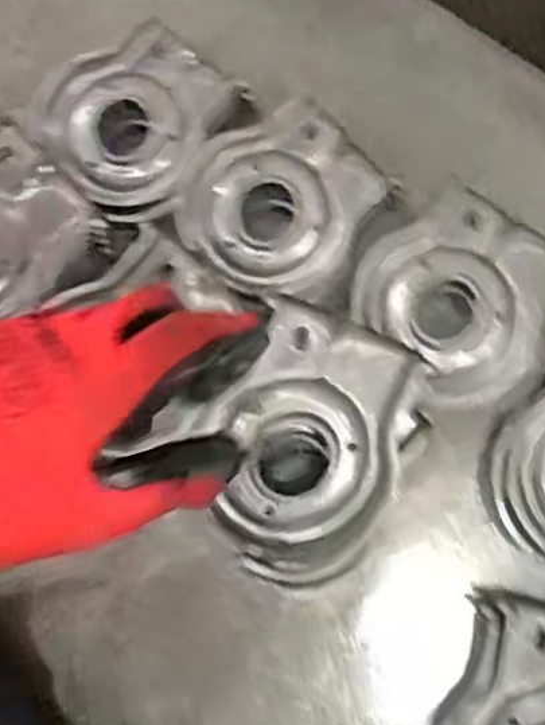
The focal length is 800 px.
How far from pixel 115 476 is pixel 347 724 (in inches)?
9.71

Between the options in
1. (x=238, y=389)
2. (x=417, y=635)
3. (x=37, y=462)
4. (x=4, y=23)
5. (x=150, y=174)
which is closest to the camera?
(x=37, y=462)

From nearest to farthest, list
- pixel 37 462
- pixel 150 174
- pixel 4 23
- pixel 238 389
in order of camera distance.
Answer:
pixel 37 462 < pixel 238 389 < pixel 150 174 < pixel 4 23

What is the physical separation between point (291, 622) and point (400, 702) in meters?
0.07

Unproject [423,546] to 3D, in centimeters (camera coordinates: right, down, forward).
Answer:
(8.6, 10.2, 46.7)

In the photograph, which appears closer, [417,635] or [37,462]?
[37,462]

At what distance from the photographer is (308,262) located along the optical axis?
0.49 m

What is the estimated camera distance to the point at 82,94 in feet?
1.69

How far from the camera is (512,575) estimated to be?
0.45 m

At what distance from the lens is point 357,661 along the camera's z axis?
1.526 feet

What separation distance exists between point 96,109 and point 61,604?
0.999 feet

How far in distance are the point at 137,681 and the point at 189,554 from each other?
69mm

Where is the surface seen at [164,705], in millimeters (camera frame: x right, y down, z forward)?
(-57, 183, 471)

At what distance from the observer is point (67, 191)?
0.49 m

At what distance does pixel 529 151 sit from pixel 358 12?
158 mm

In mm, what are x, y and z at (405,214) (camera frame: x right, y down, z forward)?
(82, -92, 482)

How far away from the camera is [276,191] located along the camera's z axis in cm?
49.6

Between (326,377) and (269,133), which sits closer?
(326,377)

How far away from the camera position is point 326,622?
18.56 inches

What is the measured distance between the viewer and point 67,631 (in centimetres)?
48.2

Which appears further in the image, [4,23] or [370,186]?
[4,23]

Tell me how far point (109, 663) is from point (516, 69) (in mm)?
445

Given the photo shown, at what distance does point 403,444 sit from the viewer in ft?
1.48
